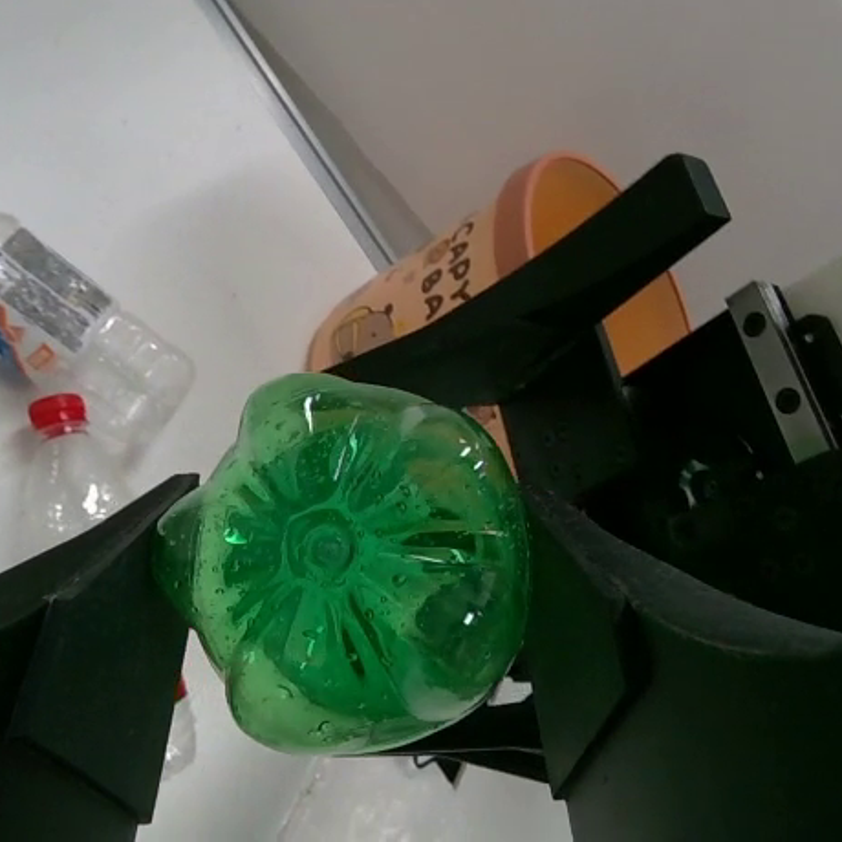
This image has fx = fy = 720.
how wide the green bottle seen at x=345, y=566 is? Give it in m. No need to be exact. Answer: Around 0.06 m across.
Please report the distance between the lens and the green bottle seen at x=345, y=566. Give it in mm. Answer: 110 mm from the camera.
